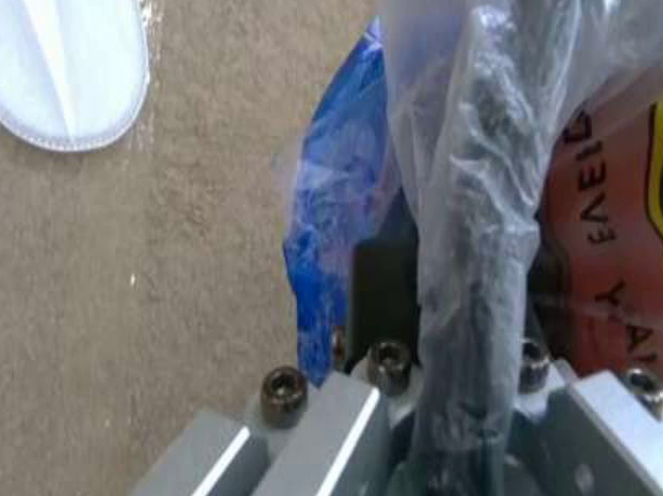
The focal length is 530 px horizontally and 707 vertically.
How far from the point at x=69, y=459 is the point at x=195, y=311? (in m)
0.097
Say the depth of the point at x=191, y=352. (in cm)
35.9
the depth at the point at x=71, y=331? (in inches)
12.8
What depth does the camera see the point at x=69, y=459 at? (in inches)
12.3
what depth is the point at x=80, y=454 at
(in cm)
31.6
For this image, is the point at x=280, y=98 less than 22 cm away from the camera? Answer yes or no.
no
